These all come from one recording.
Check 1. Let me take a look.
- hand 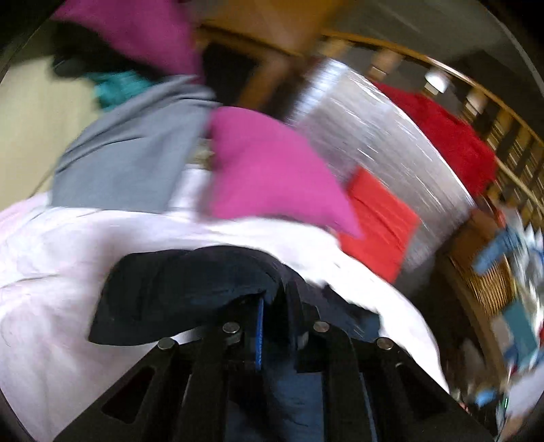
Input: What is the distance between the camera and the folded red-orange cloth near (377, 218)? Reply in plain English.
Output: The folded red-orange cloth near (377, 218) appears at a camera distance of 64.9cm.
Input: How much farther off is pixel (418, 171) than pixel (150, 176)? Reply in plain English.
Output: With pixel (150, 176) set to zero depth, pixel (418, 171) sits at 40.5cm.
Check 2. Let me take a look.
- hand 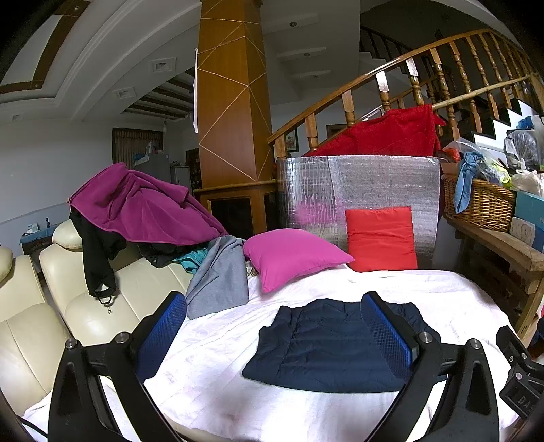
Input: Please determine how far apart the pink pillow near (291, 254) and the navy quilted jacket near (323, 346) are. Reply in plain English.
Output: Straight-line distance, the pink pillow near (291, 254) to the navy quilted jacket near (323, 346): 41.2cm.
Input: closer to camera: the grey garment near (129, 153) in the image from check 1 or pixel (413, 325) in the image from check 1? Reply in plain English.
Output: Between the grey garment near (129, 153) in the image from check 1 and pixel (413, 325) in the image from check 1, the one more in the foreground is the grey garment near (129, 153) in the image from check 1.
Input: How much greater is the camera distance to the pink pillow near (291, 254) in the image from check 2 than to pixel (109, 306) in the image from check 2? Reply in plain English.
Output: Relative to pixel (109, 306) in the image from check 2, the pink pillow near (291, 254) in the image from check 2 is further back by 32.4cm.
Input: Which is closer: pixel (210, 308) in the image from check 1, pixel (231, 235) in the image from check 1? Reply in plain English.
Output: When pixel (210, 308) in the image from check 1 and pixel (231, 235) in the image from check 1 are compared by distance to the camera, the closer is pixel (210, 308) in the image from check 1.
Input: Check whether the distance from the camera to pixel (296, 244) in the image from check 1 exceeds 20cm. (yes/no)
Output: Yes.
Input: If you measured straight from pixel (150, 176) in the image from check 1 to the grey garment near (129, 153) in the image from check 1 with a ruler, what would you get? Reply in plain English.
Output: As the crow flies, pixel (150, 176) in the image from check 1 to the grey garment near (129, 153) in the image from check 1 is 5.0cm.
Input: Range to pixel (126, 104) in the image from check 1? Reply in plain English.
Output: Pixel (126, 104) in the image from check 1 has a depth from the camera of 22.6cm.
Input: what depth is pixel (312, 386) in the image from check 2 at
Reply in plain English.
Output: From the lens, pixel (312, 386) in the image from check 2 is about 34.6cm away.
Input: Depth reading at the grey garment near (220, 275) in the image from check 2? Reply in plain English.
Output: The grey garment near (220, 275) in the image from check 2 appears at a camera distance of 82.8cm.
